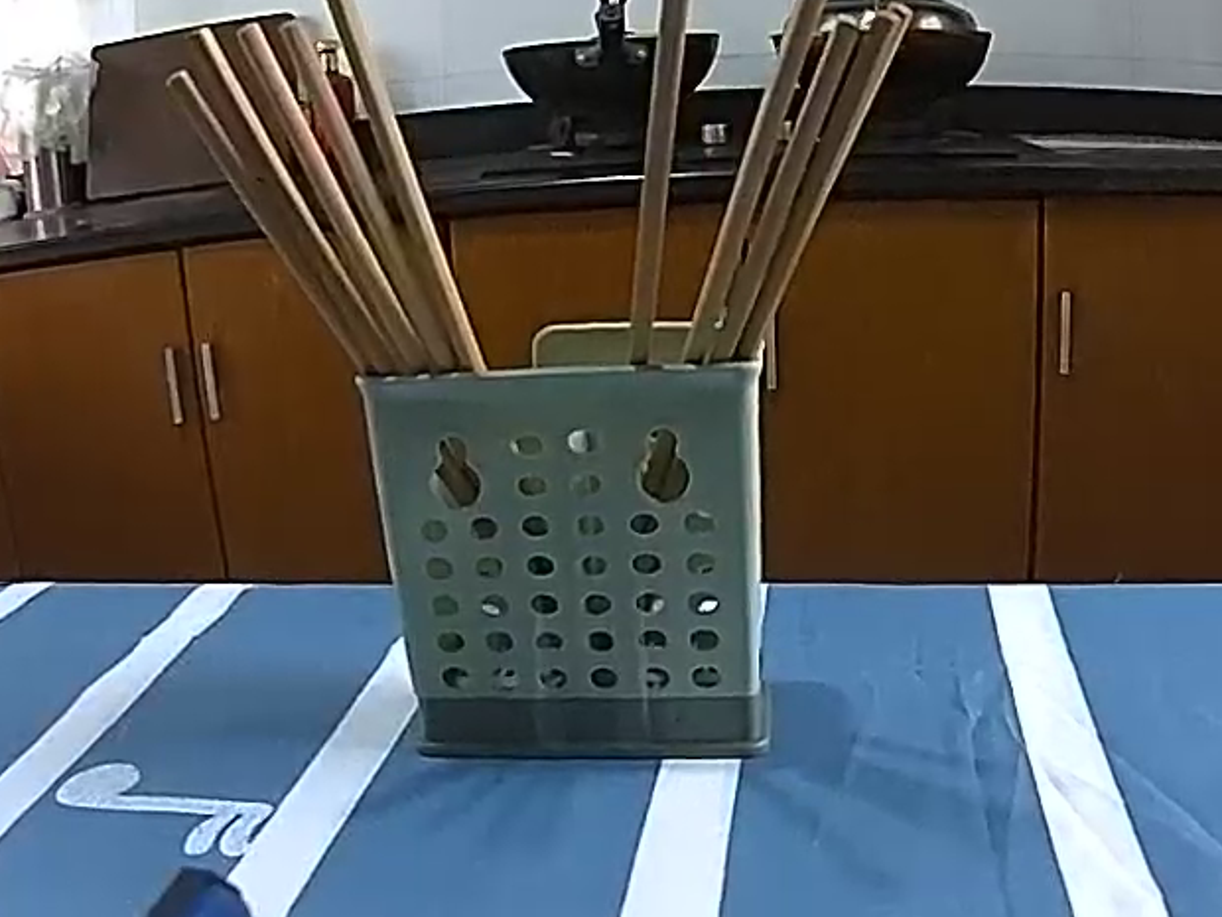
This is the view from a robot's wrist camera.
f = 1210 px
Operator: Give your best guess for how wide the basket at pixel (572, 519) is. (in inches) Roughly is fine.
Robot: 5 inches
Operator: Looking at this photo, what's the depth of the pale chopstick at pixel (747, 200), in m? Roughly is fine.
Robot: 0.33 metres
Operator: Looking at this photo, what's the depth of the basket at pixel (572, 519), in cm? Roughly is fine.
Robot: 39 centimetres
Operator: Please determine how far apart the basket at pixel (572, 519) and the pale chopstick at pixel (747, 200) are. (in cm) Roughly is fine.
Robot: 12 centimetres
